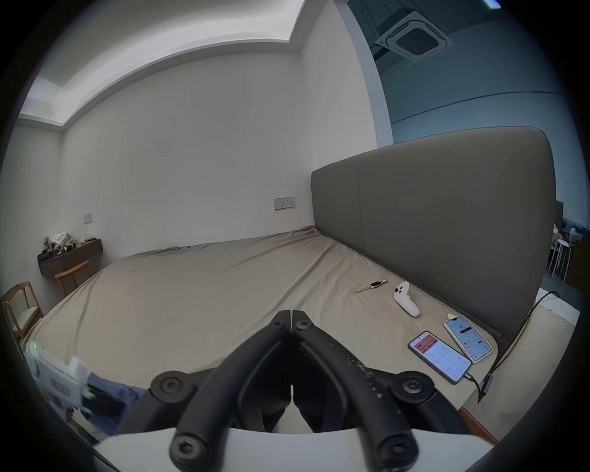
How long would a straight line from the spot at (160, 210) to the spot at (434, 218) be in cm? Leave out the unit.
178.1

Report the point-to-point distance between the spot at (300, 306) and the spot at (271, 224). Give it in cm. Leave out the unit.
104.0

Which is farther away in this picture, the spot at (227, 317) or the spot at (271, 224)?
spot at (271, 224)

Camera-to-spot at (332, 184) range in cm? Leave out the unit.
104.4

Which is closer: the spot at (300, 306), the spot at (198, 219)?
spot at (300, 306)

